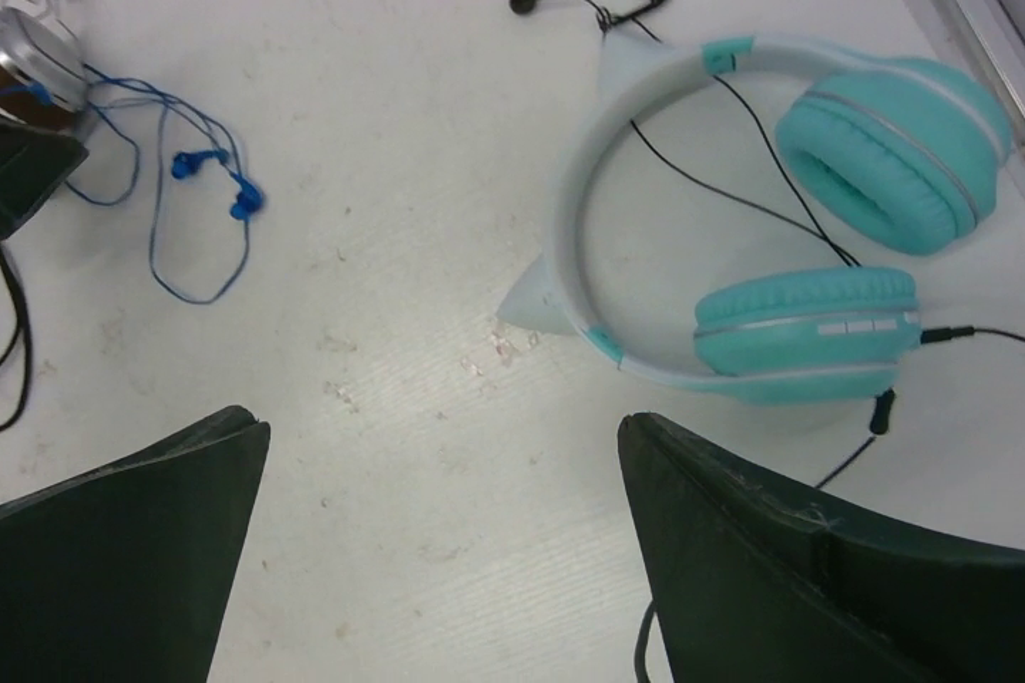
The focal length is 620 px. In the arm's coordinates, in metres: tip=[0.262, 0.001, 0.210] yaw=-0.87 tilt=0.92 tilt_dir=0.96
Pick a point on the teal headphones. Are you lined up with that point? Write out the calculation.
Teal headphones: pixel (806, 320)
Going straight down, the gripper lands at: (560, 376)
Error right in the image ≈ 0.108 m
Error up in the image ≈ 0.028 m
Image right, in the arm's axes = (cos(yaw), sin(yaw)) = (cos(-0.87), sin(-0.87)) = (0.645, -0.764)
Image up, in the arm's axes = (-sin(yaw), cos(yaw)) = (0.764, 0.645)
Move = error right * image right + error up * image up = 0.108 * (0.645, -0.764) + 0.028 * (0.764, 0.645) = (0.091, -0.064) m
New position = tip + move = (0.262, 0.001) + (0.091, -0.064) = (0.353, -0.063) m
Length of the move = sqrt(0.091^2 + (-0.064)^2) = 0.111 m
Lined up (within 0.02 m)? 0.111 >= 0.02, so no
